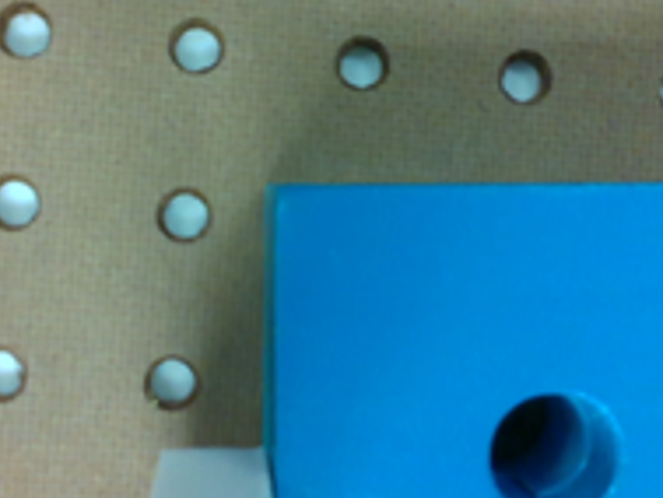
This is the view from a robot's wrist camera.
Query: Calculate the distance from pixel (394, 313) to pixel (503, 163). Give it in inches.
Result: The direct distance between pixel (394, 313) and pixel (503, 163) works out to 2.0 inches.
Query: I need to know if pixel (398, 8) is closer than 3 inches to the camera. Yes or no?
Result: No
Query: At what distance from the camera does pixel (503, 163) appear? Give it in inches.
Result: From where the picture was taken, pixel (503, 163) is about 6.5 inches away.
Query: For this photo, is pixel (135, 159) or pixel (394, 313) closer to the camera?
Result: Depth-wise, of pixel (135, 159) and pixel (394, 313), the nearer is pixel (394, 313).
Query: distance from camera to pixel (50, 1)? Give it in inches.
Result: In this image, the depth of pixel (50, 1) is roughly 6.1 inches.
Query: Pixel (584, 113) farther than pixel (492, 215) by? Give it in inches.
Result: The difference in camera distance, pixel (584, 113) minus pixel (492, 215), is 1.7 inches.
